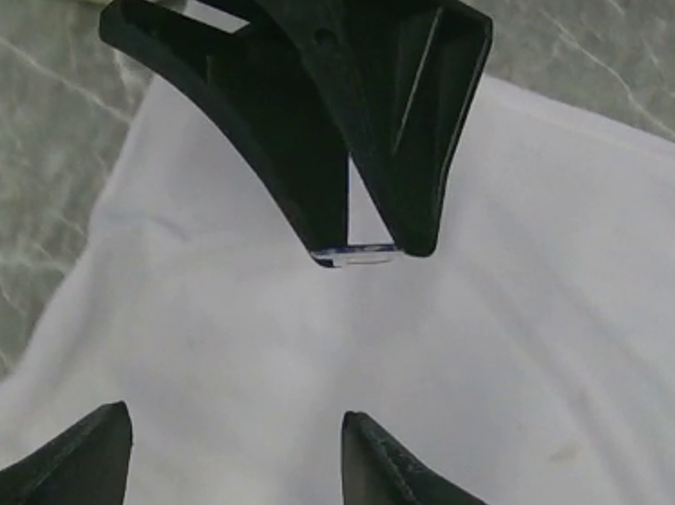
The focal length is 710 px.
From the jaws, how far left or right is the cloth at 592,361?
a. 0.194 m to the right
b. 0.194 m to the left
a. 0.194 m to the right
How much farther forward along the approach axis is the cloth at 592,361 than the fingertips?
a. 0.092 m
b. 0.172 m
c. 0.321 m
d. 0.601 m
b. 0.172 m
